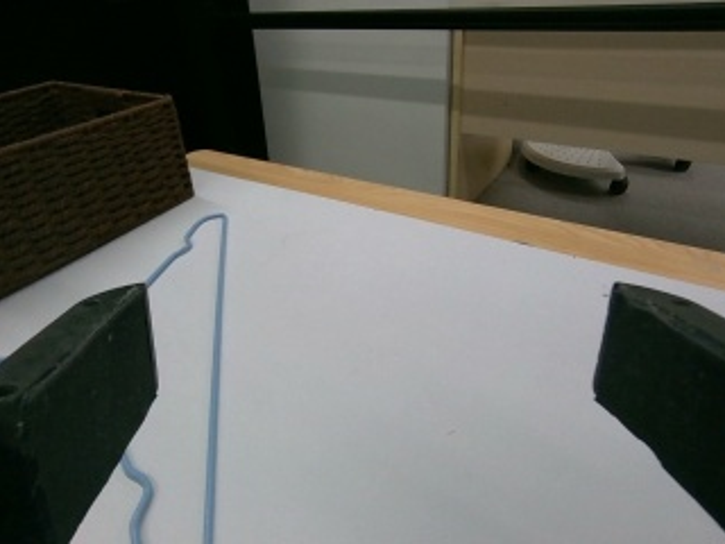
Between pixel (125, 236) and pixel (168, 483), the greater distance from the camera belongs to pixel (125, 236).
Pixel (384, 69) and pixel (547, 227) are 1.152m apart.
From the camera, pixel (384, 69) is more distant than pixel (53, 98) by 0.854m.
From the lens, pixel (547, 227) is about 0.504m away.
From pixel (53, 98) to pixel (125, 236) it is 0.291m.
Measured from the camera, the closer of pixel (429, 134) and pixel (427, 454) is pixel (427, 454).
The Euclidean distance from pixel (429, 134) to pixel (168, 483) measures 1.417m.
